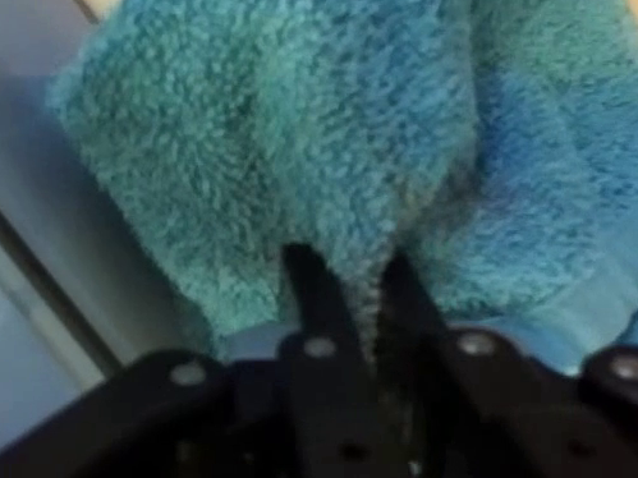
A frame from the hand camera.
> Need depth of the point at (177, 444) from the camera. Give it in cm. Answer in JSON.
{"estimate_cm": 11}
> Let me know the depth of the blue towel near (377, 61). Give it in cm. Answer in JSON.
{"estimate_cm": 16}
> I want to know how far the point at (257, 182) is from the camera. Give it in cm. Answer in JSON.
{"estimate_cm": 16}
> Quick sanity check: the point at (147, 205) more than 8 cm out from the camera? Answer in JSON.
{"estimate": true}
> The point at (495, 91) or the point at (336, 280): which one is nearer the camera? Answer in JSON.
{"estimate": "point at (336, 280)"}
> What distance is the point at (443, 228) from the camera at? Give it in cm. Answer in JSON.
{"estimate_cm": 17}
